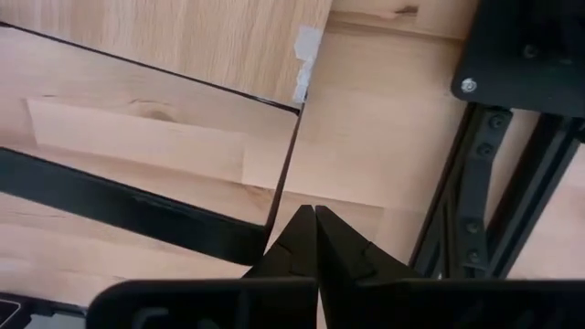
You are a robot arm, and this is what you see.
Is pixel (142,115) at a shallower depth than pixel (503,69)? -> No.
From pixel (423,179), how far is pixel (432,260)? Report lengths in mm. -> Roughly 71 millimetres.
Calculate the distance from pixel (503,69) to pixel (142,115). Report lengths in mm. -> Roughly 264 millimetres.
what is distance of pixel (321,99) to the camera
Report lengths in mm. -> Roughly 226 millimetres.
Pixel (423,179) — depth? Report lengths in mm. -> Roughly 243 millimetres.
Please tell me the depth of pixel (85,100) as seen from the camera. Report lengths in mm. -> Roughly 242 millimetres.
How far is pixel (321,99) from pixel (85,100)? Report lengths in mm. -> Roughly 194 millimetres.
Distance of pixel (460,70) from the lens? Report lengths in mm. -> Roughly 188 millimetres.
